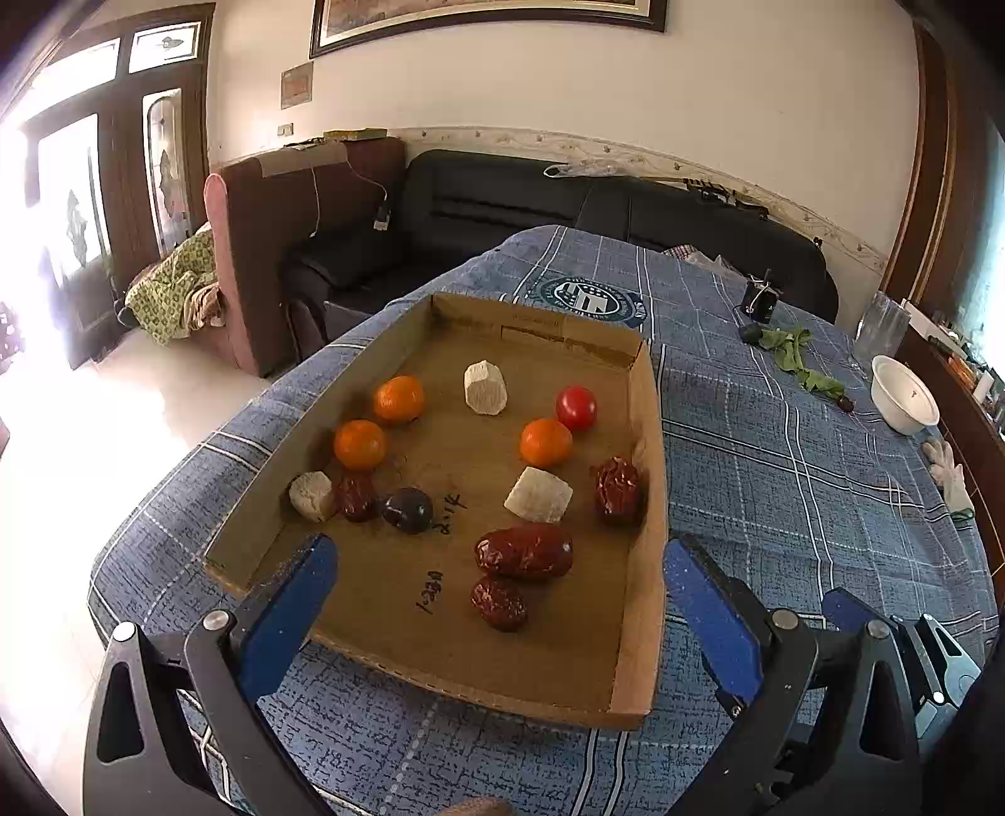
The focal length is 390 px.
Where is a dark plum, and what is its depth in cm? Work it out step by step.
Pixel: (409, 510)
Edge pixels: (387, 522), (432, 499)
Apparent size = sqrt((432 - 387)^2 + (522 - 499)^2) = 51 px
Actual size ≈ 2.6 cm
Distance = focal length * actual size / apparent size = 390 * 2.6 / 51 = 19.9 cm
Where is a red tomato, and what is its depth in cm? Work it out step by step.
Pixel: (576, 408)
Edge pixels: (576, 386), (576, 432)
Apparent size = 432 - 386 = 46 px
Actual size ≈ 3.2 cm
Distance = focal length * actual size / apparent size = 390 * 3.2 / 46 = 27.1 cm
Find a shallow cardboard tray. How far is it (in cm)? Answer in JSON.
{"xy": [647, 440], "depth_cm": 24.3}
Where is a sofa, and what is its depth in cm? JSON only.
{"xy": [503, 208], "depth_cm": 133.3}
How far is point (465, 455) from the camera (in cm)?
24.4
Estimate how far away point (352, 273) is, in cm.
123.2
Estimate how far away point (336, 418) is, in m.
0.236
